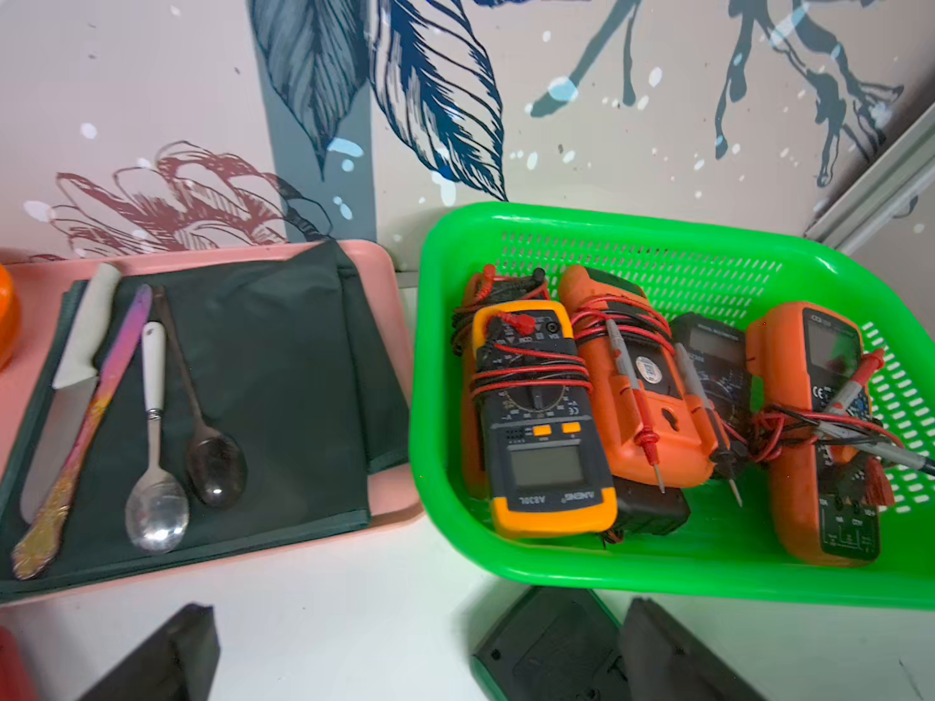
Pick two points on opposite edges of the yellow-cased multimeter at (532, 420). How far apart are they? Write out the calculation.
Real size ≈ 6.6 cm
Edges: (480, 430), (590, 410)
Apparent size = √((590 - 480)² + (430 - 410)²) = 112 px
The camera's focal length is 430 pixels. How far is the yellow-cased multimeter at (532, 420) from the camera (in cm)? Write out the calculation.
Depth = focal length × real size / apparent size = 430 × 6.6 / 112 = 25.3 cm
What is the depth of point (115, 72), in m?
0.296
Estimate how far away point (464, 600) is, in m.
0.287
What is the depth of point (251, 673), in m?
0.255
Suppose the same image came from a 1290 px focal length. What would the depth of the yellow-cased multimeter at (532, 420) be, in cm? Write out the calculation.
Depth = focal length × real size / apparent size = 1290 × 6.6 / 112 = 76.0 cm
